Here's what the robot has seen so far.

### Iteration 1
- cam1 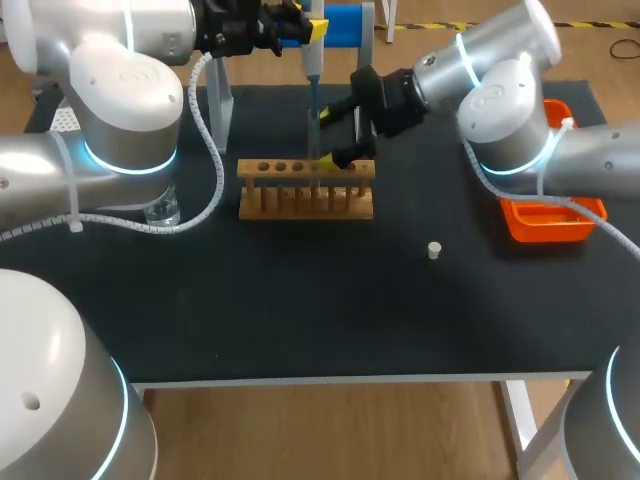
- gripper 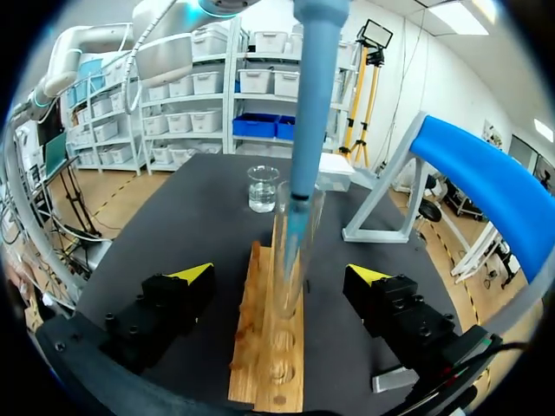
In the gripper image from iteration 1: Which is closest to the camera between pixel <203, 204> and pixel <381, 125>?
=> pixel <203, 204>
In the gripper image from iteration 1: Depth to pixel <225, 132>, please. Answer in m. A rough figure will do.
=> 1.7

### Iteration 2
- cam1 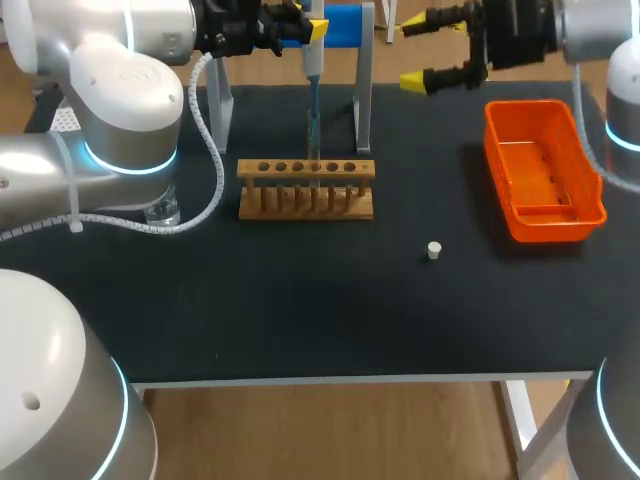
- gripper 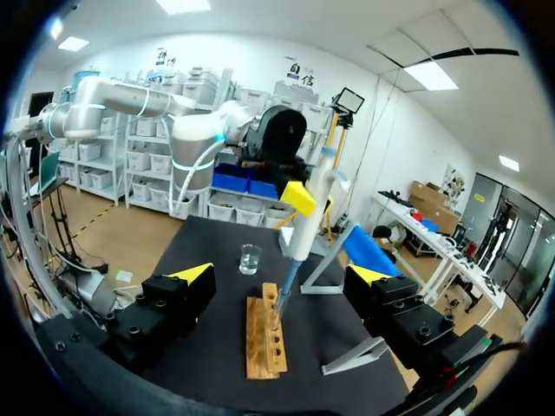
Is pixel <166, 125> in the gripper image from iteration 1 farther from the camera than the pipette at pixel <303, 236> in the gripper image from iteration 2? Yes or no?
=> Yes.
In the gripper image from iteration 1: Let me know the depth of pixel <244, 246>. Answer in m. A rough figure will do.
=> 0.3
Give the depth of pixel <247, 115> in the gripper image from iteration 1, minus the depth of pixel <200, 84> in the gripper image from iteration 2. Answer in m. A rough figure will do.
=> 0.5
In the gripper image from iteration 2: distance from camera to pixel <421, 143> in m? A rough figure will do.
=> 2.5
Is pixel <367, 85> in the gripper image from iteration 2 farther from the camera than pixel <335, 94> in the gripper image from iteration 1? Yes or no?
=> Yes.
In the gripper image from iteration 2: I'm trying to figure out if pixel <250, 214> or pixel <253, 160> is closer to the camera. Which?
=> pixel <253, 160>
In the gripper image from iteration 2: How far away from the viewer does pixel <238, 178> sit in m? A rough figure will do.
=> 1.8
